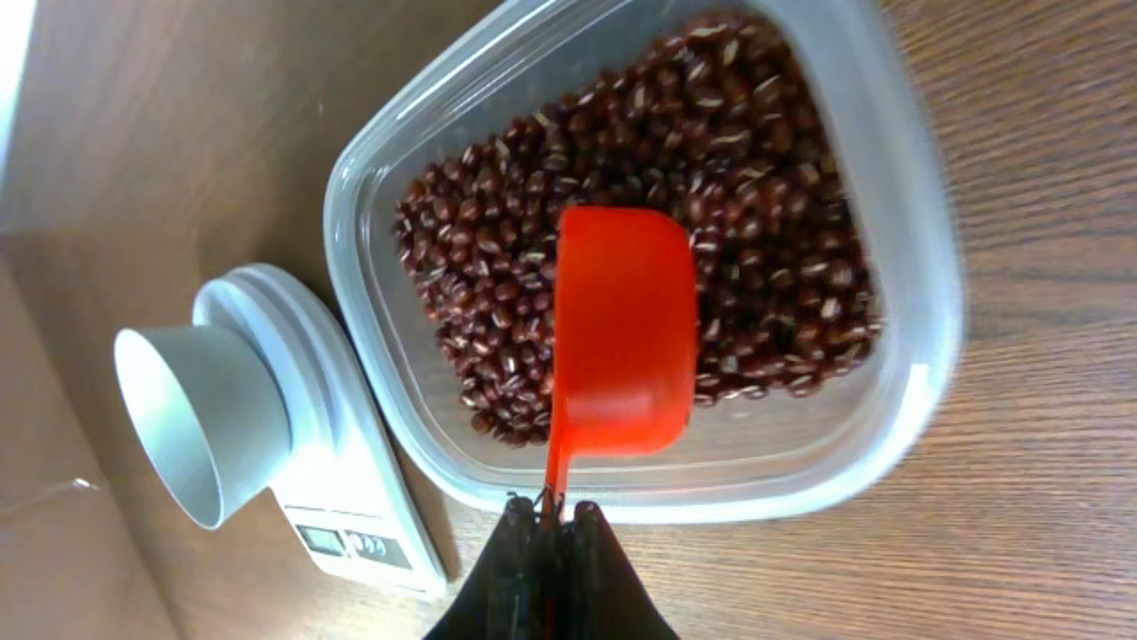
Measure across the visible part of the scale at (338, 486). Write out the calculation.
Actual size ≈ 22.0 cm
Opposite edges: (241, 267), (389, 588)
Size in pixels = √((389 − 241)² + (588 − 267)²) = 353 px
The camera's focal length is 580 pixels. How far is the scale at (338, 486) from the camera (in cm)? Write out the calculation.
Distance from the camera = focal length × actual size ÷ size in pixels = 580 × 22.0 ÷ 353 = 36.1 cm
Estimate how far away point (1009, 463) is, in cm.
15.4
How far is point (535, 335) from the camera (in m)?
0.170
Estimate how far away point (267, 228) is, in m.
0.359
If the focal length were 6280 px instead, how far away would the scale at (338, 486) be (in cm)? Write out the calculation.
Distance from the camera = focal length × actual size ÷ size in pixels = 6280 × 22.0 ÷ 353 = 391.4 cm
